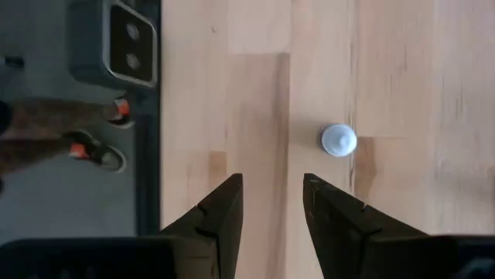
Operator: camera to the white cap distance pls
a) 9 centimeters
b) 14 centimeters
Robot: b
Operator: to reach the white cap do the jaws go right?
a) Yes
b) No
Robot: a
